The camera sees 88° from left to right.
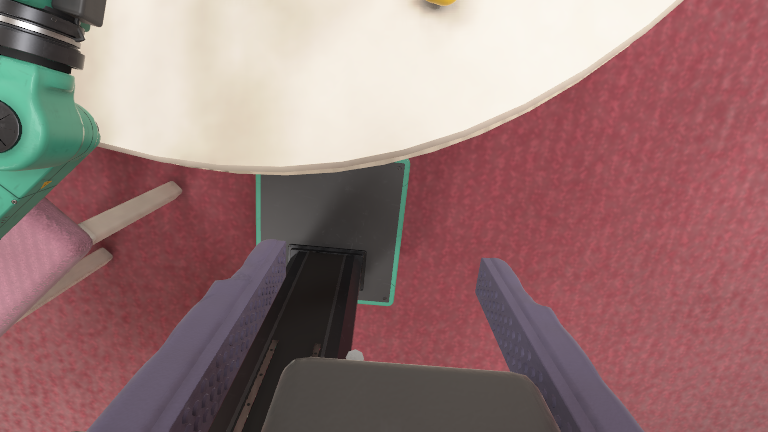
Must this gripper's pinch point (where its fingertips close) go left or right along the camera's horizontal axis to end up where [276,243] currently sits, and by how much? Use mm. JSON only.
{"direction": "left", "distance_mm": 43}

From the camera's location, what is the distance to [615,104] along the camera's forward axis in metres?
1.196

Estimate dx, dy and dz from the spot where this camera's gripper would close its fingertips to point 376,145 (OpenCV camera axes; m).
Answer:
(-0.009, -0.108, 0.319)

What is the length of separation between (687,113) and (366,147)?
47.64 inches

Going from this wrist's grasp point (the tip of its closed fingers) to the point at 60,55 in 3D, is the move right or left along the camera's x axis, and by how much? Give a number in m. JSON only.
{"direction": "left", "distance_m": 0.244}

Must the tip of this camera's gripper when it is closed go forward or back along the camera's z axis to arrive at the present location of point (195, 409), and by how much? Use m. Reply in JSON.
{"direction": "back", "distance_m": 0.084}

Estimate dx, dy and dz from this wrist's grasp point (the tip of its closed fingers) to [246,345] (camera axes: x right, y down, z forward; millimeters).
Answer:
(-41, 17, -49)

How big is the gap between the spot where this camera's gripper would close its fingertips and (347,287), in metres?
0.757

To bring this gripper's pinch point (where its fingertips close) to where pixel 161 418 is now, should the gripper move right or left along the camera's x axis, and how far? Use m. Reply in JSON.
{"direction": "left", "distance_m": 0.042}

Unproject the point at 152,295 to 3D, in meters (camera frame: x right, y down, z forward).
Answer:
(-0.824, 0.283, 1.406)

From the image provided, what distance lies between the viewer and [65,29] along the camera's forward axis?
11.78 inches

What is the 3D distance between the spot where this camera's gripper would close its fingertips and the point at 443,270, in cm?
123.6

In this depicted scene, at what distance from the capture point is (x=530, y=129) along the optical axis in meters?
1.220

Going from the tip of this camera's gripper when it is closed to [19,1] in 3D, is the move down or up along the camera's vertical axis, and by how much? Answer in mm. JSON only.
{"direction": "up", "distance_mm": 171}

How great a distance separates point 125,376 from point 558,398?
1854 mm

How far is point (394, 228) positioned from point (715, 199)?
3.558 feet

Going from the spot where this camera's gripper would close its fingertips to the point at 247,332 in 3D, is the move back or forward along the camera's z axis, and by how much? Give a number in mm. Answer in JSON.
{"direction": "back", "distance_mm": 51}

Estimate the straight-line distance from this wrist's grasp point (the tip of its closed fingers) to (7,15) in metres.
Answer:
0.329

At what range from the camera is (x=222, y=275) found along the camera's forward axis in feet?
4.528

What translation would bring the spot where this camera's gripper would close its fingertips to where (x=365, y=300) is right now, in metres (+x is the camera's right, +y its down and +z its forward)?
(-0.053, 0.222, 0.969)
